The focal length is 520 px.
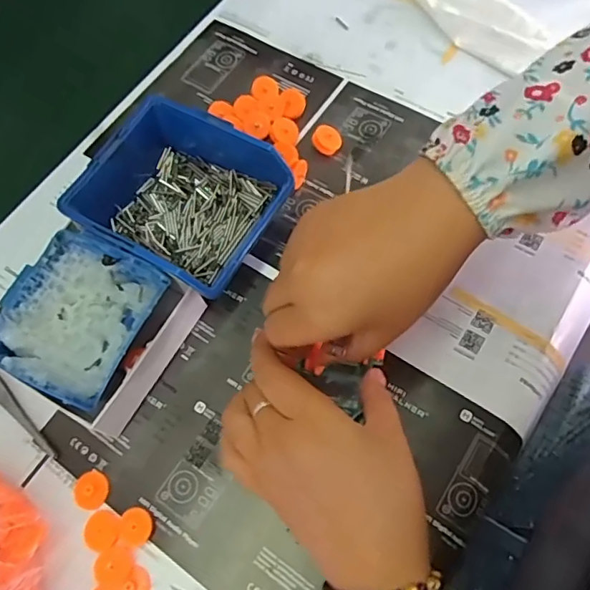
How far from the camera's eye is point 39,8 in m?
0.825

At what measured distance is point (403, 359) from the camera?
34.9cm

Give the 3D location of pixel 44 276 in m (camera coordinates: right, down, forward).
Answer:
(-0.166, -0.012, 0.345)

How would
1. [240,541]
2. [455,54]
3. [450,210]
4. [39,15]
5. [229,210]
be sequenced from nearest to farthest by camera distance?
[450,210], [240,541], [229,210], [455,54], [39,15]

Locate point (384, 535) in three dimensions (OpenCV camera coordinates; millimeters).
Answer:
(43, 115, 249)

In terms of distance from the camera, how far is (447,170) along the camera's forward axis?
9.83 inches

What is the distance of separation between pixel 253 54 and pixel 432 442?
14.30 inches

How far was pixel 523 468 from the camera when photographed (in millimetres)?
458

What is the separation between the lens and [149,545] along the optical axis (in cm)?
31.4

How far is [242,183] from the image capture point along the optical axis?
15.14 inches

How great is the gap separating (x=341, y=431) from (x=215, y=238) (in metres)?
0.180

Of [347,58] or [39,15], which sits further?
[39,15]

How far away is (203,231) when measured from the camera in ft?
1.263

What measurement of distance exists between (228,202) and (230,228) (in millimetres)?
21

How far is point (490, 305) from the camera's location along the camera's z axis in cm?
35.9

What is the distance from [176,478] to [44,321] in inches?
5.29

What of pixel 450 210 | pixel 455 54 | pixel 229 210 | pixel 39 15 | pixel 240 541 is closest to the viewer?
pixel 450 210

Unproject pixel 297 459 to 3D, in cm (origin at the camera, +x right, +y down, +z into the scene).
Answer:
(0.1, 8.3, 26.2)

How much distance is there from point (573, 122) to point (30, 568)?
0.365 metres

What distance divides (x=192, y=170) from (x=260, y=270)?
0.309ft

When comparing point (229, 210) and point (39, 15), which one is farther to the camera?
point (39, 15)

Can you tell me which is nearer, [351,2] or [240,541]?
[240,541]

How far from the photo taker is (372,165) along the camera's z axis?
41.3 centimetres
